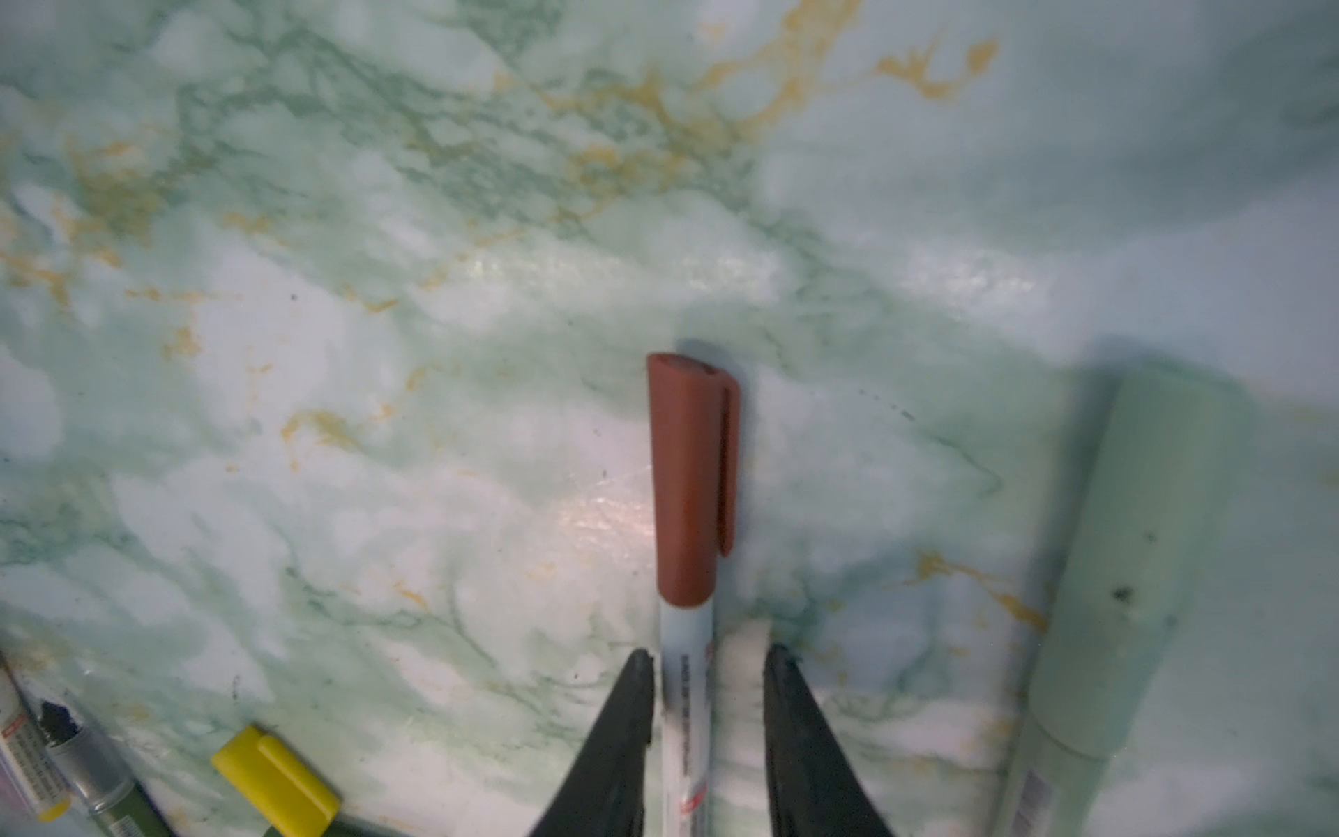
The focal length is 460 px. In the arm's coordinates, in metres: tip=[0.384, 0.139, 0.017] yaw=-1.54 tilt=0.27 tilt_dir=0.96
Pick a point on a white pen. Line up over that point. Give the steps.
White pen: pixel (685, 732)
Where the gripper would land: (702, 672)
Gap right in the image ≈ -0.002 m
Gap up in the image ≈ -0.009 m
Image right, in the arm's axes = (cos(yaw), sin(yaw)) = (cos(-1.54), sin(-1.54)) = (0.031, -1.000)
Image up, in the arm's axes = (-sin(yaw), cos(yaw)) = (1.000, 0.031)
Move = gap right × image right + gap up × image up = -0.002 × (0.031, -1.000) + (-0.009) × (1.000, 0.031) = (-0.009, 0.002) m
Target = tip + move = (0.384, 0.139) + (-0.009, 0.002) = (0.375, 0.141) m
Length of the move = √((-0.009)² + 0.002²) = 0.009 m
Already lined up (within 0.02 m)? 0.009 < 0.02, so yes
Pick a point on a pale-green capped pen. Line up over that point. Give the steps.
Pale-green capped pen: pixel (1131, 580)
Where the gripper would land: (702, 672)
Gap right in the image ≈ 0.062 m
Gap up in the image ≈ 0.035 m
Image right, in the arm's axes = (cos(yaw), sin(yaw)) = (cos(-1.54), sin(-1.54)) = (0.031, -1.000)
Image up, in the arm's axes = (-sin(yaw), cos(yaw)) = (1.000, 0.031)
Move = gap right × image right + gap up × image up = 0.062 × (0.031, -1.000) + 0.035 × (1.000, 0.031) = (0.037, -0.061) m
Target = tip + move = (0.384, 0.139) + (0.037, -0.061) = (0.421, 0.078) m
Length of the move = √(0.037² + (-0.061)²) = 0.071 m
Already lined up (within 0.02 m)? 0.071 ≥ 0.02, so no
